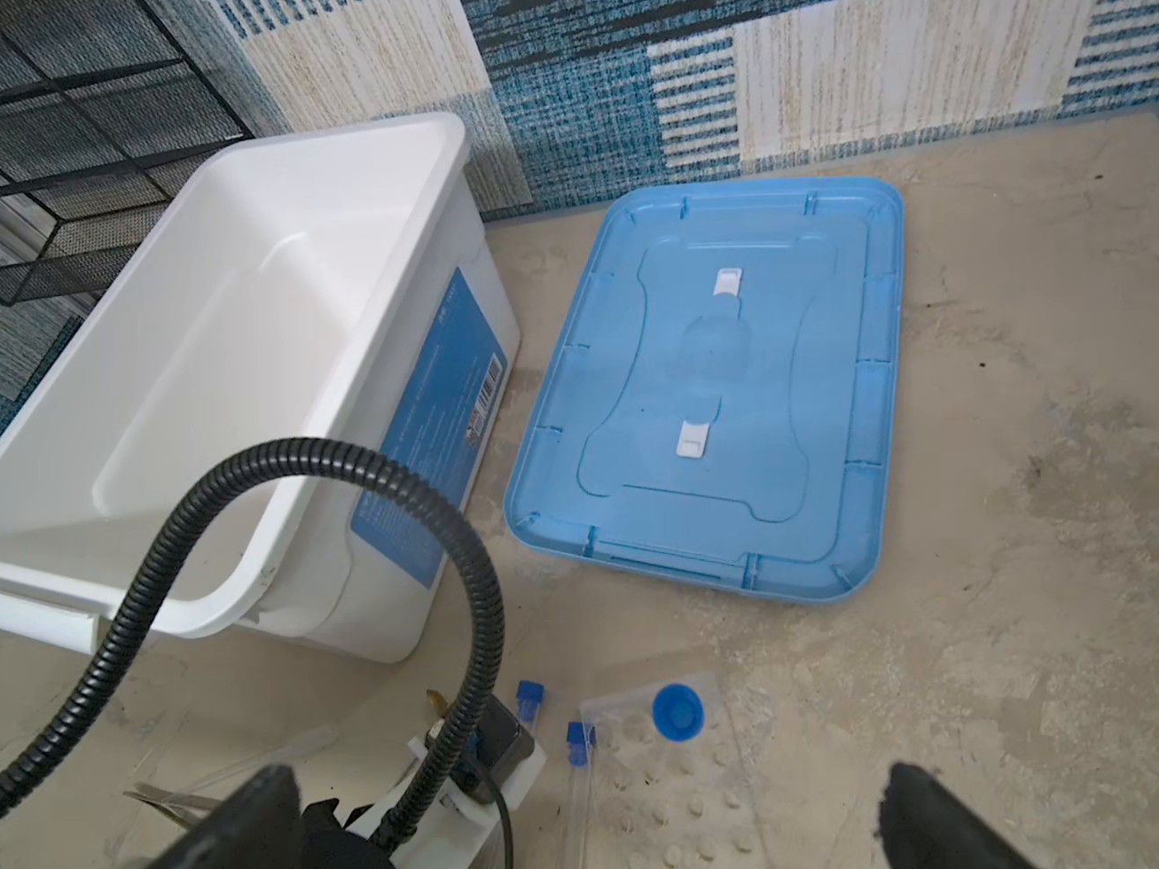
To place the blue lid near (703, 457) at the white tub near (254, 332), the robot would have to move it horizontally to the left in the image.
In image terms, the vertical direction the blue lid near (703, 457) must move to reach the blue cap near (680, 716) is down.
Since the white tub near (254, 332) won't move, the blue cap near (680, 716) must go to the left in the image to meet it.
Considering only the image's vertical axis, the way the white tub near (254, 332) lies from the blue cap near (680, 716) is up.
